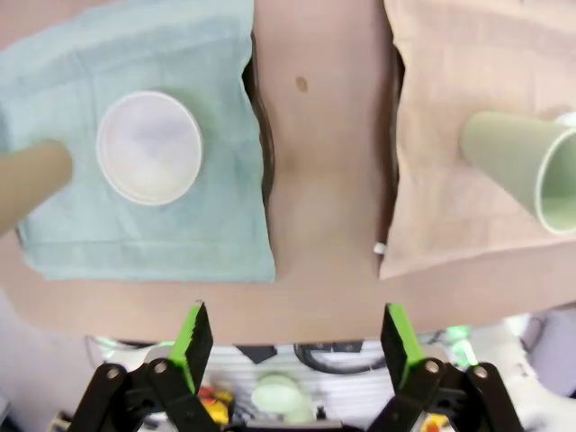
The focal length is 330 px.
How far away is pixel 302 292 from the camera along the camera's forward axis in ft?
1.404

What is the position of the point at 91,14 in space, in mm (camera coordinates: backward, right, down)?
(-278, -232, -244)

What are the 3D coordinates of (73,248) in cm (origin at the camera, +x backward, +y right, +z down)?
(-39.6, -30.7, 3.7)

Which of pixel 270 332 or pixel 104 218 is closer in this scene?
pixel 104 218

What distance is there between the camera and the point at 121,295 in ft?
1.458

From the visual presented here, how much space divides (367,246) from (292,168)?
5.29 inches

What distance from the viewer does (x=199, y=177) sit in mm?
357

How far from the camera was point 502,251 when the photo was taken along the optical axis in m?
0.398

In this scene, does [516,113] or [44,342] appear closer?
[516,113]

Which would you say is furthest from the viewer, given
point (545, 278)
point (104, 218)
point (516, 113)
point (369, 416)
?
point (369, 416)

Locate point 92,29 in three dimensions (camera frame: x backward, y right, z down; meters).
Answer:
(-0.280, -0.225, -0.222)

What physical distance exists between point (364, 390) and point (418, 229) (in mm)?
550

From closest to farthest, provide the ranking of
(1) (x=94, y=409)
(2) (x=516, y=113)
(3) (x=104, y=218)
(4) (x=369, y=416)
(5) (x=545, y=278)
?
(1) (x=94, y=409), (2) (x=516, y=113), (3) (x=104, y=218), (5) (x=545, y=278), (4) (x=369, y=416)

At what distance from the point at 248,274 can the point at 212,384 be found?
495mm

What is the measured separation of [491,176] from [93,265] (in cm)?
49.2

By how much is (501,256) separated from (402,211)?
19.8 centimetres

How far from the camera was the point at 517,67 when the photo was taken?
0.284 m

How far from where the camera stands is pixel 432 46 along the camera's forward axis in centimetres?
28.1

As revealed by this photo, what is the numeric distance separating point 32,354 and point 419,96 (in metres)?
2.914

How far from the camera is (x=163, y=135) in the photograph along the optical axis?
32.1 cm

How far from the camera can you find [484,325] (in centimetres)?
61.8

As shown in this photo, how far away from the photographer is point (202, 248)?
0.386 meters

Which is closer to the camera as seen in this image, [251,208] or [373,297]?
[251,208]
